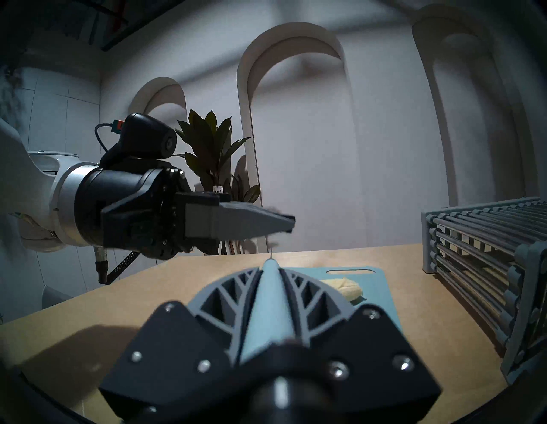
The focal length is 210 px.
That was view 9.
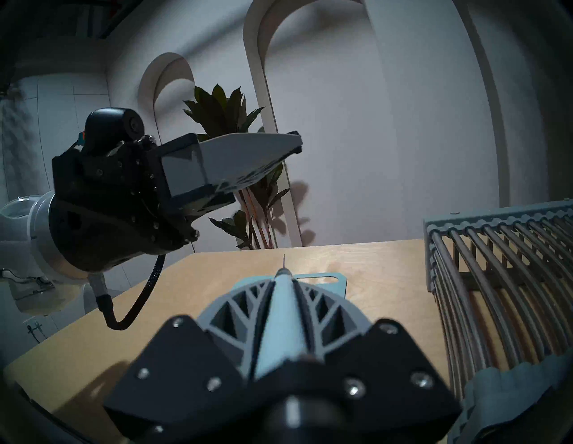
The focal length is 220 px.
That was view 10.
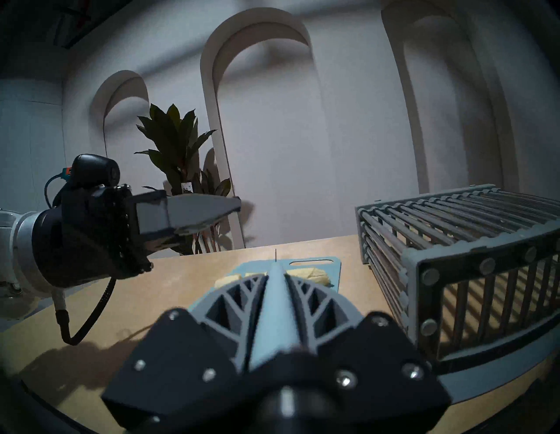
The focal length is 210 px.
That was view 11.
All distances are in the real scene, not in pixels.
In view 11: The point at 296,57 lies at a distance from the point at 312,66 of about 0.14 m.
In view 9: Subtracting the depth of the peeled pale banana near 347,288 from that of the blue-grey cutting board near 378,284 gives 0.04 m.
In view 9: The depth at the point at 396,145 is 1.21 m.
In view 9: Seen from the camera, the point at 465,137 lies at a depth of 1.21 m.
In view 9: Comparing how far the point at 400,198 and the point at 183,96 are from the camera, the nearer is the point at 400,198.
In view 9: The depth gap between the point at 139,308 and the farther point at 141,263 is 1.83 m.
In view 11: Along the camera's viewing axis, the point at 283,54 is 1.46 m out.
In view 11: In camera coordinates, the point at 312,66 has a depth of 1.43 m.
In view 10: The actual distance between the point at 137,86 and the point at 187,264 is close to 2.19 m.
